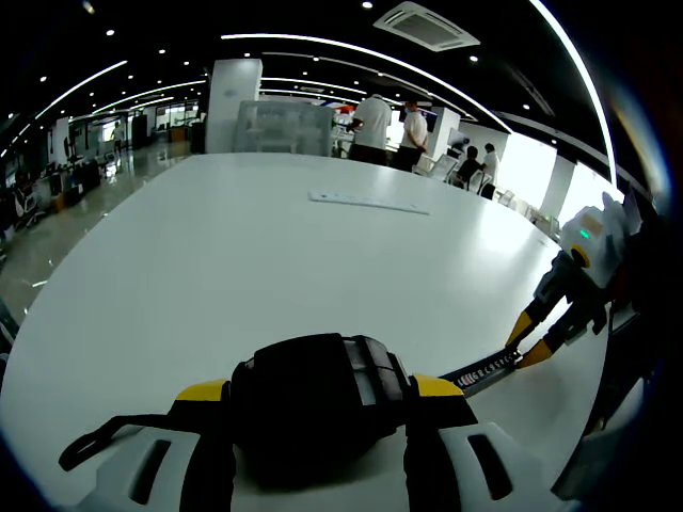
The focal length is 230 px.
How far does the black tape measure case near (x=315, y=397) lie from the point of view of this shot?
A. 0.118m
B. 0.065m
B
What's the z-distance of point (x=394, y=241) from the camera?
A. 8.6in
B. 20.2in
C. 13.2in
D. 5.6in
C
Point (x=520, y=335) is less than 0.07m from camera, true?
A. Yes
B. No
B
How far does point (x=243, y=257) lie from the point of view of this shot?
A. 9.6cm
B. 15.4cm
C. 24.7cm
C
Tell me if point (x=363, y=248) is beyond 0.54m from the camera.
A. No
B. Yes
A
